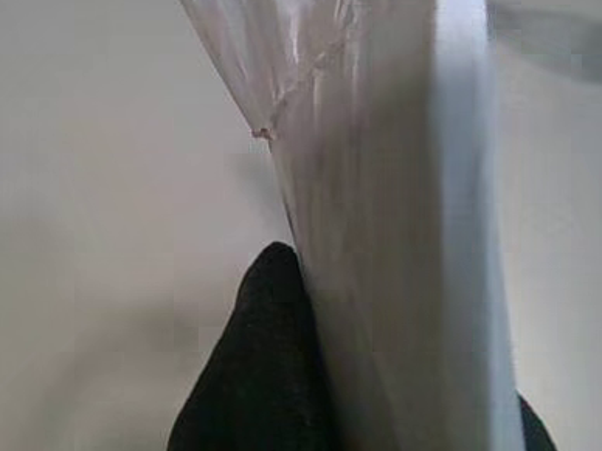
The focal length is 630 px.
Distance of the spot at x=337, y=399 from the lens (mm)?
Around 66 mm.
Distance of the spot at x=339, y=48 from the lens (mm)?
Around 73 mm.
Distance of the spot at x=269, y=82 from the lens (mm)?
Around 95 mm.
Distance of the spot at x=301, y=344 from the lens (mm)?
Around 69 mm.
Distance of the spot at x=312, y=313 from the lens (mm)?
Around 74 mm.
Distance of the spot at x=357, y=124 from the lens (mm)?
Around 67 mm.
